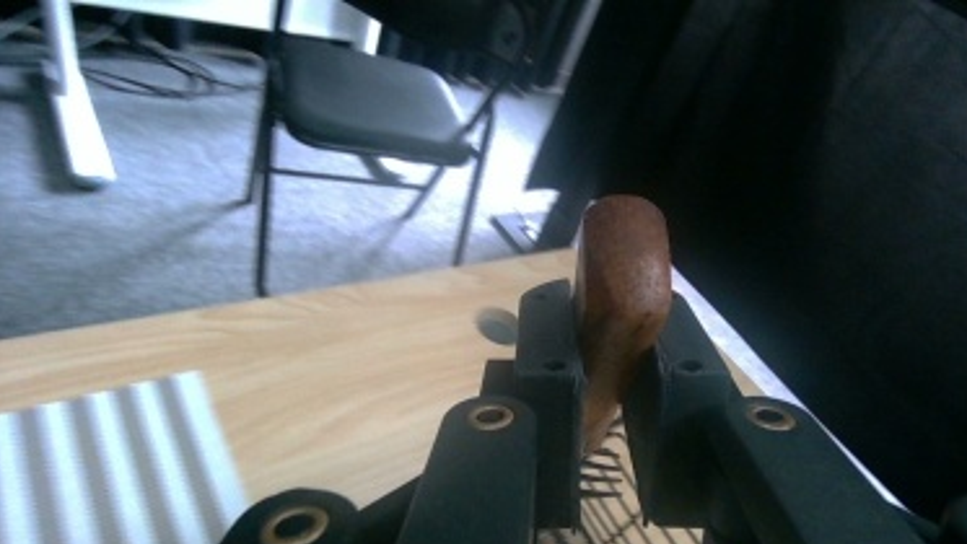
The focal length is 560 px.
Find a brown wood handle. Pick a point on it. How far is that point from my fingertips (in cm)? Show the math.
Where the fingertips would meet: pixel (595, 343), depth ≈ 11.2 cm
Brown wood handle: pixel (623, 278), depth ≈ 8.0 cm
Ahead = object depth − fingertip depth = 8.0 − 11.2 = -3.2 cm
Right of the fingertips ≈ 0.1 cm
Down from the fingertips ≈ -1.1 cm
Straight-line distance = √(ahead² + right² + down²) = √((-3.2)² + 0.1² + (-1.1)²) = 3.4 cm
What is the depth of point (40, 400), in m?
0.331
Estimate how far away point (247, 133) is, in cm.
160.3
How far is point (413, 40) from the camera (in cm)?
93.1
